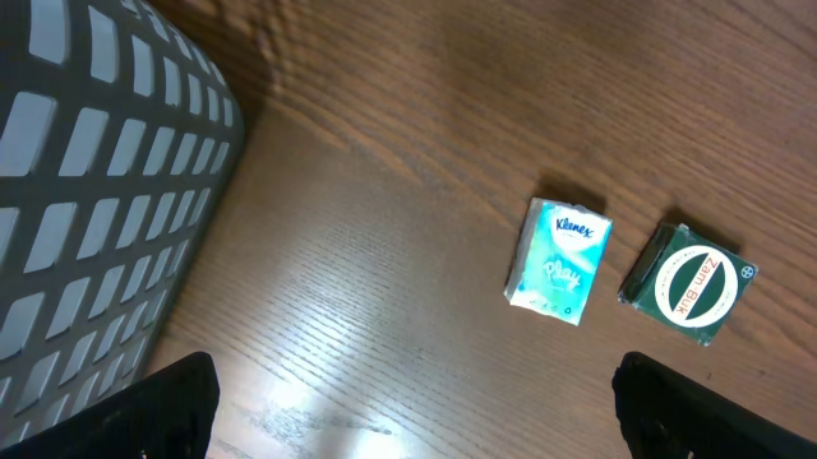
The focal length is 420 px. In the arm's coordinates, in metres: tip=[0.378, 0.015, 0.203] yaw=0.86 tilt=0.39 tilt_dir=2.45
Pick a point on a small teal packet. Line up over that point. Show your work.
Small teal packet: pixel (566, 231)
Going straight down, the gripper lands at: (413, 255)
Gap right in the image ≈ 0.101 m
Gap up in the image ≈ 0.022 m
Image right, in the arm's axes = (cos(yaw), sin(yaw)) = (cos(0.86), sin(0.86)) = (0.652, 0.758)
Image up, in the arm's axes = (-sin(yaw), cos(yaw)) = (-0.758, 0.652)
Move = gap right · image right + gap up · image up = 0.101 · (0.652, 0.758) + 0.022 · (-0.758, 0.652) = (0.049, 0.091) m
Target = tip + move = (0.378, 0.015) + (0.049, 0.091) = (0.427, 0.106) m
Distance to move = √(0.049² + 0.091²) = 0.103 m
Lined up before the move (within 0.02 m)? 0.103 ≥ 0.02, so no
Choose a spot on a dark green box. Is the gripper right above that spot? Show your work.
Dark green box: pixel (687, 281)
Going straight down, the gripper lands at: (413, 255)
Gap right in the image ≈ 0.186 m
Gap up in the image ≈ -0.010 m
Image right, in the arm's axes = (cos(yaw), sin(yaw)) = (cos(0.86), sin(0.86)) = (0.652, 0.758)
Image up, in the arm's axes = (-sin(yaw), cos(yaw)) = (-0.758, 0.652)
Move = gap right · image right + gap up · image up = 0.186 · (0.652, 0.758) + (-0.010) · (-0.758, 0.652) = (0.129, 0.134) m
Target = tip + move = (0.378, 0.015) + (0.129, 0.134) = (0.507, 0.149) m
Distance to move = √(0.129² + 0.134²) = 0.186 m
Lined up (within 0.02 m)? 0.186 ≥ 0.02, so no
